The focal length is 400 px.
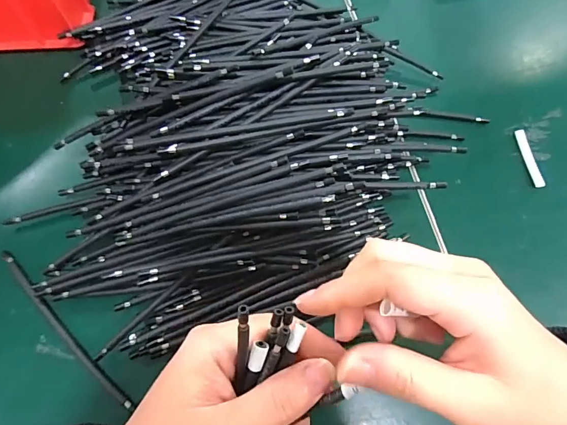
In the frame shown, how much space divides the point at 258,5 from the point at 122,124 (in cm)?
19.0

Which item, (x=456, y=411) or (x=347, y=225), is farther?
(x=347, y=225)

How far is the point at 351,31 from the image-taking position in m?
0.345

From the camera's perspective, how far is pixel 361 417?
297 mm

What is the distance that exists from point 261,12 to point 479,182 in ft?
0.828

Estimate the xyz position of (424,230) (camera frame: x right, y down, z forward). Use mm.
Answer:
(116, 13, 329)

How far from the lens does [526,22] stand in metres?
0.406

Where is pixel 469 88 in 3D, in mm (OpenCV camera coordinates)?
(184, -124, 379)

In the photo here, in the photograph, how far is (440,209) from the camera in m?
0.335

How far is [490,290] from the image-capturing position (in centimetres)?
17.8

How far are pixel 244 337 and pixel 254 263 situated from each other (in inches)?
3.83

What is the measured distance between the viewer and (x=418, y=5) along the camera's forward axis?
41.5cm

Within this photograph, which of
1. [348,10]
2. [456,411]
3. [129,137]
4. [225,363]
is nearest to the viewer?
[456,411]

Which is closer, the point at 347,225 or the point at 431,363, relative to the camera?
the point at 431,363

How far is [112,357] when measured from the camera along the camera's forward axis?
29.2cm

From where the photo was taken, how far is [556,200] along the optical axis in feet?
1.108

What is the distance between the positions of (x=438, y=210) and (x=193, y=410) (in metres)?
0.245

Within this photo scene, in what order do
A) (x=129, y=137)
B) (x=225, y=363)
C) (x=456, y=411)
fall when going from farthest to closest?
(x=129, y=137) → (x=225, y=363) → (x=456, y=411)

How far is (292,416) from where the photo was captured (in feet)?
0.615

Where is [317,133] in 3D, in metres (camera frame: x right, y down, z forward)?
(0.025, -0.058, 0.280)

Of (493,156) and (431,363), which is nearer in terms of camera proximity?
(431,363)

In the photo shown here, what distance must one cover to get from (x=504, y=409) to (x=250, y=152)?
198 mm

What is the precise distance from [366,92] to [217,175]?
4.99 inches
